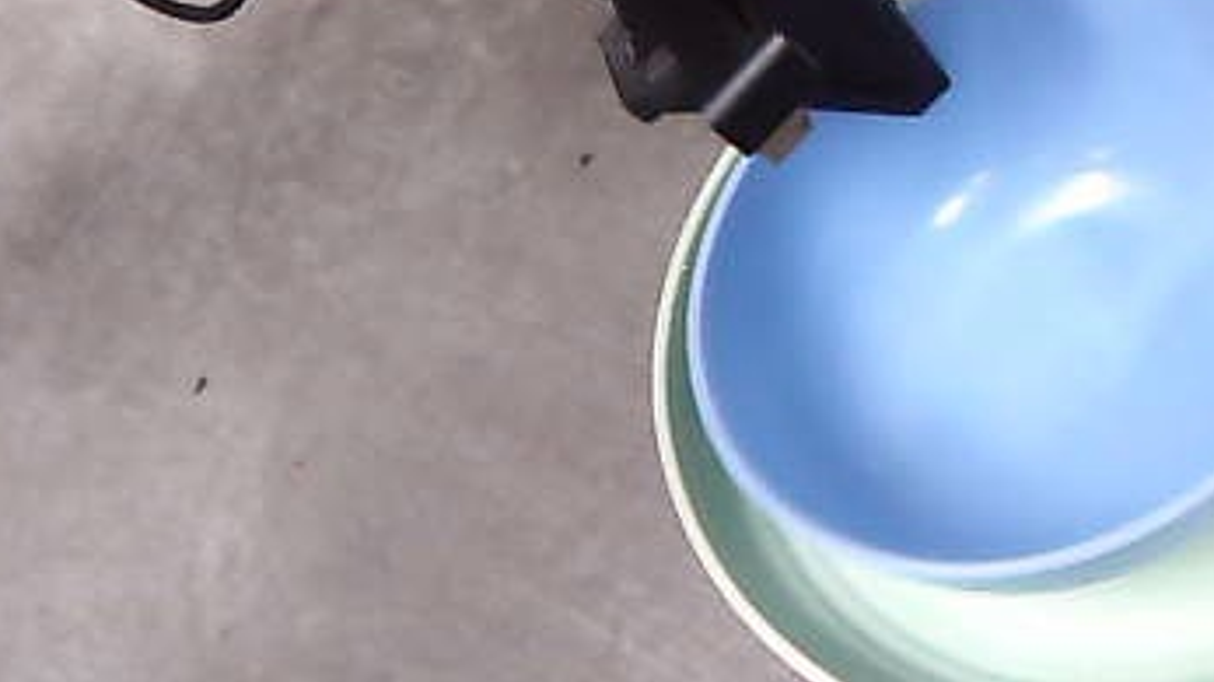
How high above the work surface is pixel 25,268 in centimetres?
0.0
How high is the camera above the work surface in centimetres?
32.7
